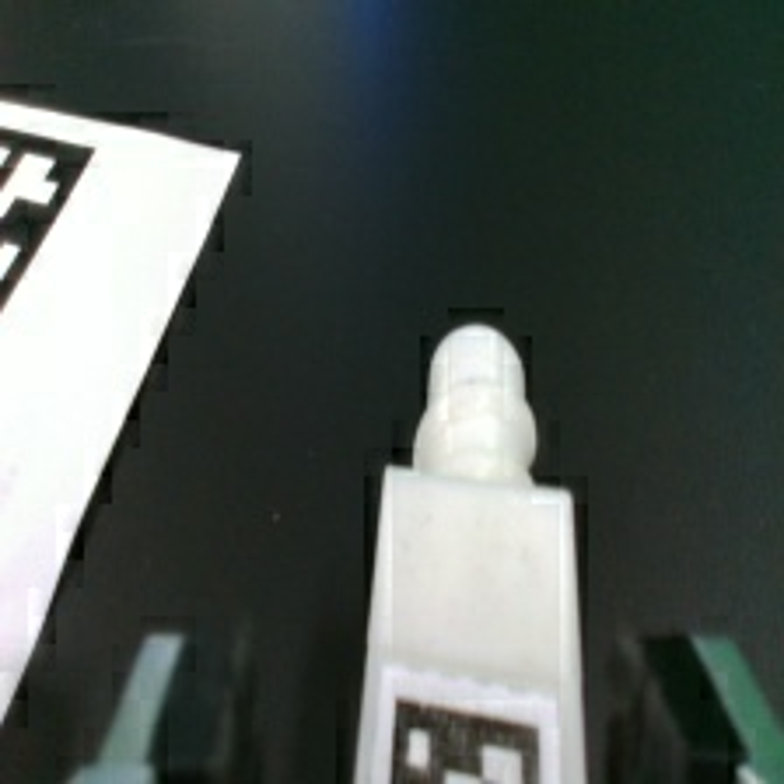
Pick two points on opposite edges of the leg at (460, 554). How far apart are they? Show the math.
Physical size ≈ 3.0 cm
Endpoints: (376, 554), (575, 554)
Size in pixels = 575 - 376 = 199 px
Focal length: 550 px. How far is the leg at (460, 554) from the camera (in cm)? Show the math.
Distance = focal length · physical size / size in pixels = 550 · 3.0 / 199 = 8.3 cm
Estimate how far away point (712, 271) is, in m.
0.153
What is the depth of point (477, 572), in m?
0.084
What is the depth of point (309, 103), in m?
0.195
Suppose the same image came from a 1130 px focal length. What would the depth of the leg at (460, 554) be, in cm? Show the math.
Distance = focal length · physical size / size in pixels = 1130 · 3.0 / 199 = 17.0 cm
